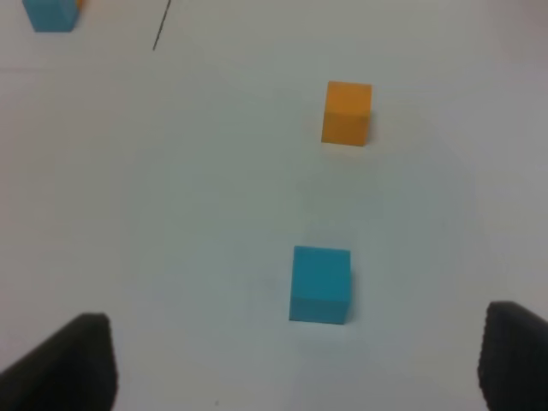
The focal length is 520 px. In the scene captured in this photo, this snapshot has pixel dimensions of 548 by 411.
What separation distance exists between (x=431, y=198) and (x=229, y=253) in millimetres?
182

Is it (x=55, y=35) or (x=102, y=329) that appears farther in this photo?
(x=55, y=35)

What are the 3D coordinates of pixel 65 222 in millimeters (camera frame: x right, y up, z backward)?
(-175, -13, -438)

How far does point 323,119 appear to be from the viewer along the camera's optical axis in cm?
51.6

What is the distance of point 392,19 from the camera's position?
62.0 cm

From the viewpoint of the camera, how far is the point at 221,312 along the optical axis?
389 millimetres

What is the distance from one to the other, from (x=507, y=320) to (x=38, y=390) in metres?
0.089

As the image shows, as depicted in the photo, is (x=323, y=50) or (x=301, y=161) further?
(x=323, y=50)

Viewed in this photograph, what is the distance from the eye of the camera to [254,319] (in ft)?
1.264

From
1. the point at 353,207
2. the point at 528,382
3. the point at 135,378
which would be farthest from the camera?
the point at 353,207

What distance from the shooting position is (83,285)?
402mm

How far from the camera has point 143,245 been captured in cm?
42.4

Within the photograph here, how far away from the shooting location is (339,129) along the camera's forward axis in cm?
47.9

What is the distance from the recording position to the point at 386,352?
1.216 feet

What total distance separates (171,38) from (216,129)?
0.517 feet

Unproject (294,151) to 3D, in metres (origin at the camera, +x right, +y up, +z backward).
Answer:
(0.017, 0.051, -0.488)

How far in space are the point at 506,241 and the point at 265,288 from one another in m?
0.200

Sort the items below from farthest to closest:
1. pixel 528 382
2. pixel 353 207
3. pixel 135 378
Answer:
pixel 353 207 → pixel 135 378 → pixel 528 382

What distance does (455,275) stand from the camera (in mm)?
409

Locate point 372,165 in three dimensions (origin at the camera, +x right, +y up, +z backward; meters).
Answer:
(0.088, 0.037, -0.478)

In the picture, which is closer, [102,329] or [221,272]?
[102,329]

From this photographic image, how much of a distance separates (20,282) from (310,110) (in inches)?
11.92

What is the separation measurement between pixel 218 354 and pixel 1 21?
489 millimetres
